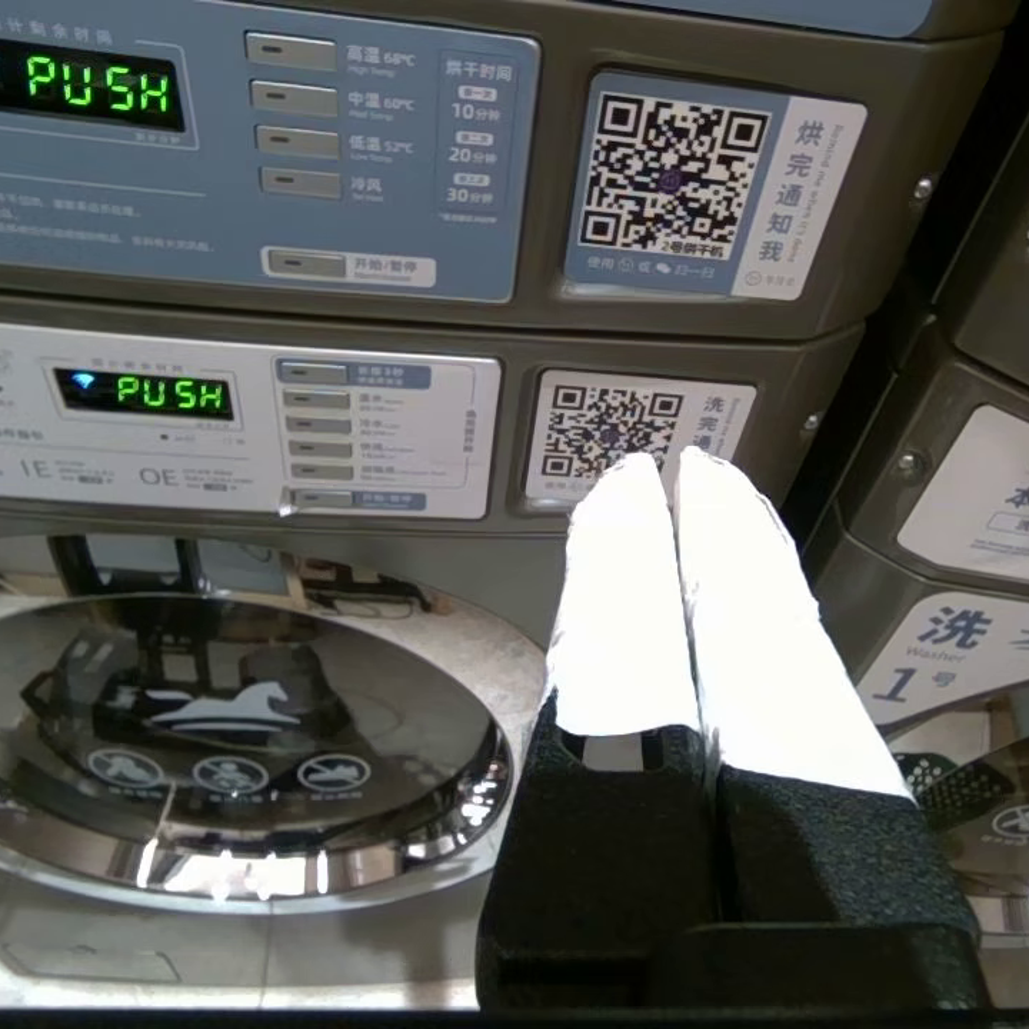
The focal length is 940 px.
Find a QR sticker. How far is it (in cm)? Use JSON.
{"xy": [675, 155], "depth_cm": 33.6}
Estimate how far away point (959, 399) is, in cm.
44.1
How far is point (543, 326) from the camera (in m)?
0.387
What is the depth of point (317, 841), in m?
0.780
